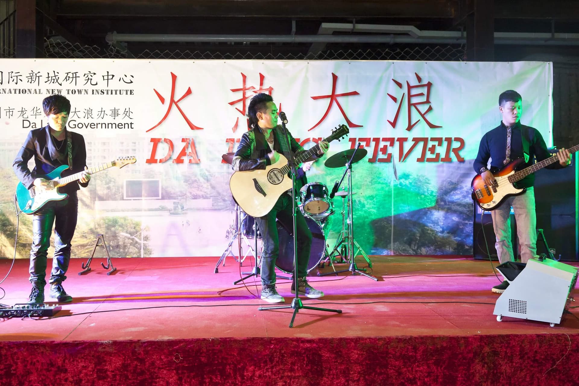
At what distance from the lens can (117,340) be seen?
9.87ft

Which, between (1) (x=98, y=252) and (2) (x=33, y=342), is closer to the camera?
(2) (x=33, y=342)

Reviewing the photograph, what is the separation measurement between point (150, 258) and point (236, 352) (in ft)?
14.9

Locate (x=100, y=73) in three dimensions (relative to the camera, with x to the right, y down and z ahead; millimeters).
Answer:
(-2893, -1835, 7051)

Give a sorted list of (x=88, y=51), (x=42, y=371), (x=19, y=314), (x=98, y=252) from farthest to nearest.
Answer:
1. (x=88, y=51)
2. (x=98, y=252)
3. (x=19, y=314)
4. (x=42, y=371)

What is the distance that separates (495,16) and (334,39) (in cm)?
277

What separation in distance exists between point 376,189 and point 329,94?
1.67 meters

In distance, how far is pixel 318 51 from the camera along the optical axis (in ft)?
30.1

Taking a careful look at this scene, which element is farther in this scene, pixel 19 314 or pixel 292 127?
pixel 292 127

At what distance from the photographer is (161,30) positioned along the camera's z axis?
9297mm

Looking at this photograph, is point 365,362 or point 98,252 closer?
point 365,362

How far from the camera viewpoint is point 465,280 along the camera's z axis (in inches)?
208

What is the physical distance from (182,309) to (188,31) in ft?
22.5

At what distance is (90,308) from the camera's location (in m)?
4.01

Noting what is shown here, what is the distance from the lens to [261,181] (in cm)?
417

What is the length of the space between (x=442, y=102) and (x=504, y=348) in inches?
197

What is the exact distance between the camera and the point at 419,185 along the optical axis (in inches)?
288

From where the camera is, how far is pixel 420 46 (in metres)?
9.42

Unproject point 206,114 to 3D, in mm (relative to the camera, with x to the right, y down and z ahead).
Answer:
(-1286, -1221, 7156)

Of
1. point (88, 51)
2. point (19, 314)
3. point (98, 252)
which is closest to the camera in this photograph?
point (19, 314)

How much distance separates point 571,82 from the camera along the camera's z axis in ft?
28.9

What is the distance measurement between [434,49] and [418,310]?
6042 mm

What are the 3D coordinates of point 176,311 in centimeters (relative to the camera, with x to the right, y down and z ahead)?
(-96, 100, 389)
